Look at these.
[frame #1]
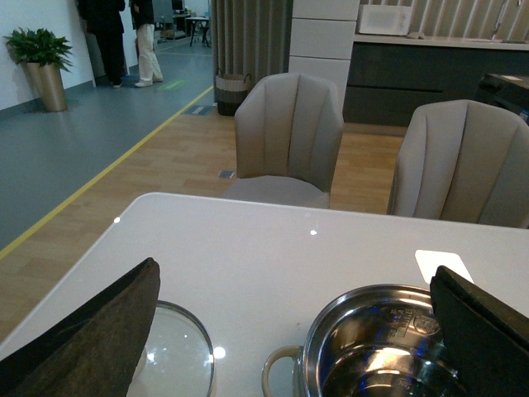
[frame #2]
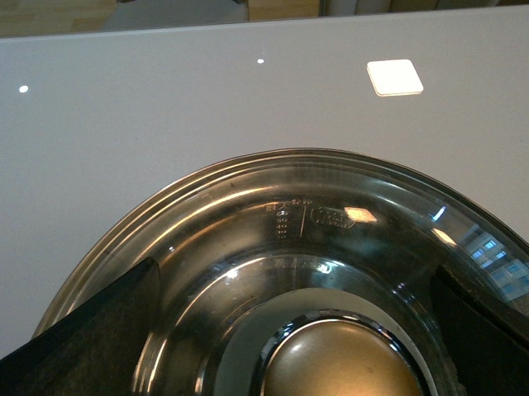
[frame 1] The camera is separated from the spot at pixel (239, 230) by 71.7 cm.
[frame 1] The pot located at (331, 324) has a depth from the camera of 34.3 cm.
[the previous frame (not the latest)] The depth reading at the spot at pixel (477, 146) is 106.4 cm.
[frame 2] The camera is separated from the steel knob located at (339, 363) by 7.9 cm.
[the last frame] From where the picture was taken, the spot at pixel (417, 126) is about 38.0 cm away.
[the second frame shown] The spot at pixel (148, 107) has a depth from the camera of 41.1 cm.
